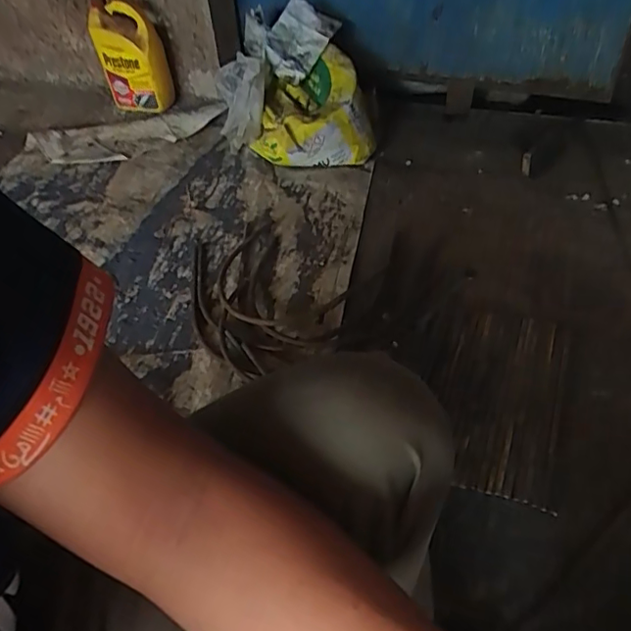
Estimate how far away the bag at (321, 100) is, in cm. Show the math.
Edge pixels: (249, 145), (375, 145)
True size ≈ 34.1 cm
Size in pixels = 375 − 249 = 126 px
Focal length ≈ 560 px
Distance = focal length × true size ÷ size in pixels = 560 × 34.1 ÷ 126 = 151.6 cm
